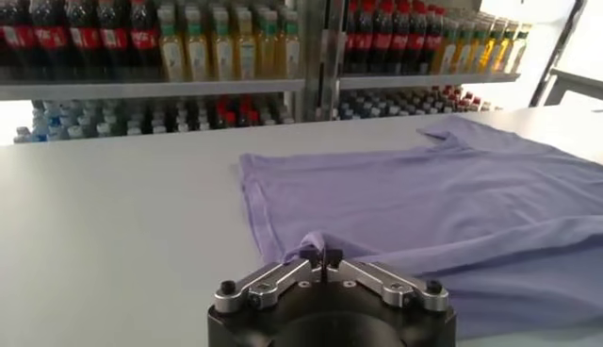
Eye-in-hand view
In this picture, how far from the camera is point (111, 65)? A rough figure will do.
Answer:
85 cm.
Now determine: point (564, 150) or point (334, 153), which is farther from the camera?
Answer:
Point (564, 150).
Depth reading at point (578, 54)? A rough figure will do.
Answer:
203 cm.
